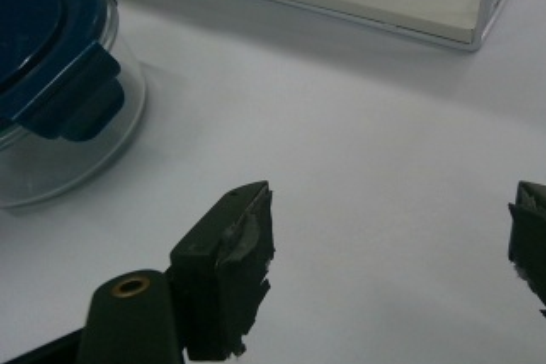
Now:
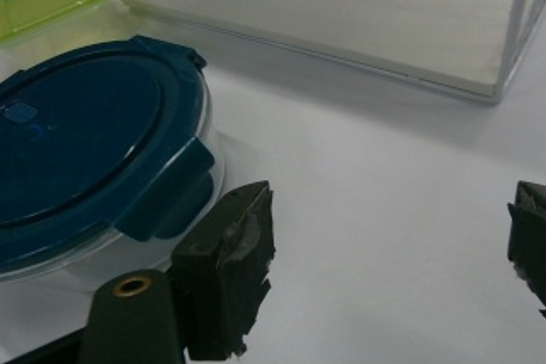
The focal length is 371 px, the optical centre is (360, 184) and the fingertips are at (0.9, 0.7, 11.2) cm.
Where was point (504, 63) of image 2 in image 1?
[483, 7]
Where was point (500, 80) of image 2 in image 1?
[480, 25]
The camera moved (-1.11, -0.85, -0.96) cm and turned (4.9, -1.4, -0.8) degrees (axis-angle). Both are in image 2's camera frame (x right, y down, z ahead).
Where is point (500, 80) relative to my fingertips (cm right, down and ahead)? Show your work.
Match in image 1: (480, 25)
Lens distortion: small
With the camera's turn undone = (480, 25) rotated by (-4.9, 1.4, 0.8) degrees = (488, 62)
Disparity in y = 62 - 80 = -18 px
Pixels from centre = 62 - 184 = -122 px
Depth = (focal length * move down - pixels from centre * move ahead) / disparity = (371 * (-0.85) - (-122) * (-0.96)) / (-18) = (-315.35 - 117.12) / (-18) = -432.47 / (-18) = 24.0 cm
Right of the camera ~ 9.2 cm
Down from the camera ~ -6.8 cm
Offset = (right, down, depth) - fingertips = (9.2, -6.8, 24.0) - (0.9, 0.7, 11.2) = (8.3, -7.5, 12.8) cm
Between the fingers? no
